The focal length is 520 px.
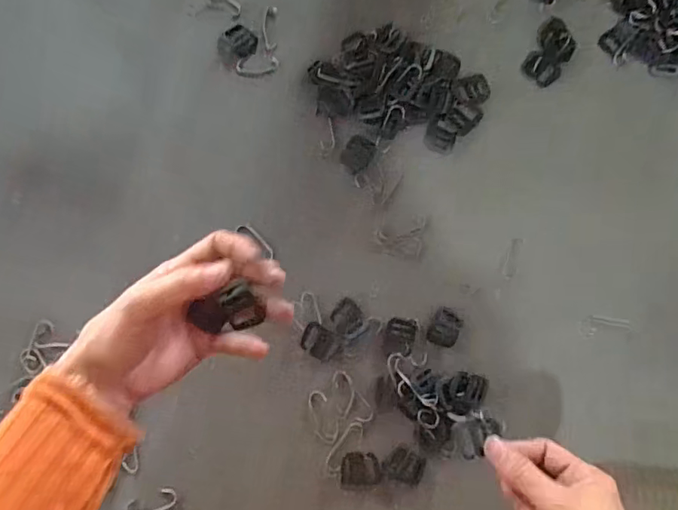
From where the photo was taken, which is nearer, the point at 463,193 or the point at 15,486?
the point at 15,486

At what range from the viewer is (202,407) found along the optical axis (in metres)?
0.432

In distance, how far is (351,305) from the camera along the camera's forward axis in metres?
0.440

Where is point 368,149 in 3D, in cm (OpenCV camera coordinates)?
(2.7, -9.4, 46.6)

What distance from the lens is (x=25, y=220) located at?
45.7 cm

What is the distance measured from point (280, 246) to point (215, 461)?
0.186 meters

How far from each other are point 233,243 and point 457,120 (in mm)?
250

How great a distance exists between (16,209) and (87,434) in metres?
0.259

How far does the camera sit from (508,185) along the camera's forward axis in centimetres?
46.0

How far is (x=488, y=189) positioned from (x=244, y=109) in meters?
0.231

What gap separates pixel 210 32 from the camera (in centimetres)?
48.5

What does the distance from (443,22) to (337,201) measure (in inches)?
7.90

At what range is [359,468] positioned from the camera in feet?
1.407

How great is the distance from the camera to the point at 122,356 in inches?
11.88

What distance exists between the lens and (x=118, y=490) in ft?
1.383

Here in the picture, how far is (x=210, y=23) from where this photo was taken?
0.485 meters

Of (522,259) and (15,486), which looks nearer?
(15,486)

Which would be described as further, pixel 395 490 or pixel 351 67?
pixel 351 67

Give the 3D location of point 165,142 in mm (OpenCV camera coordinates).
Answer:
(-159, -102, 476)

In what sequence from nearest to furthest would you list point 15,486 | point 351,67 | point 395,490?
point 15,486 < point 395,490 < point 351,67

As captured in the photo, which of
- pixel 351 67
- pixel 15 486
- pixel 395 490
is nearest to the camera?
pixel 15 486

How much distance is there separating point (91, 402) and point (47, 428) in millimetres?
25

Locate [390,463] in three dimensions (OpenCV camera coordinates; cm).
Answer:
(4.3, 17.2, 43.0)
